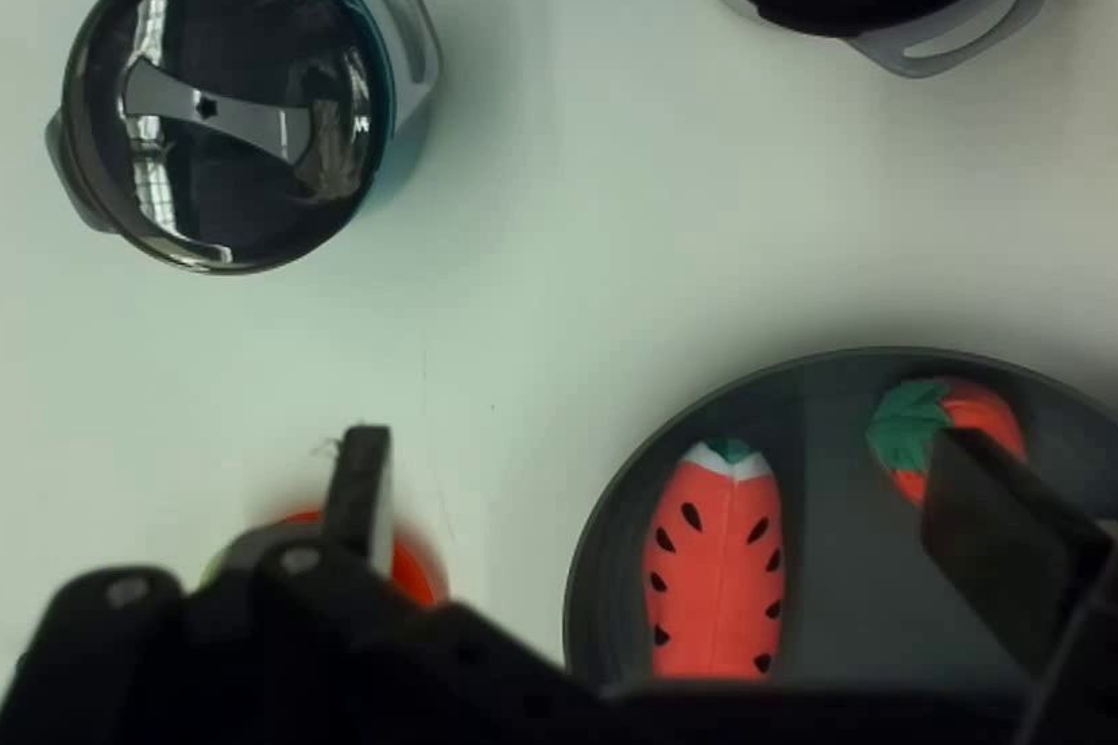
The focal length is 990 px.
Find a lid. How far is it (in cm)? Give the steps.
Position in the image: (227, 101)
Endpoints: (79, 33), (374, 170)
Apparent size = √((374 − 79)² + (170 − 33)²) = 325 px
Actual size ≈ 11.0 cm
Depth = focal length × actual size / apparent size = 990 × 11.0 / 325 = 33.5 cm
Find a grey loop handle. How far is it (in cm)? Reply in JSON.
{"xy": [886, 43], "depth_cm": 29.9}
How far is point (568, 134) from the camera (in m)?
0.399
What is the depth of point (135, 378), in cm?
46.7
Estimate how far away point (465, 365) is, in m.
0.431
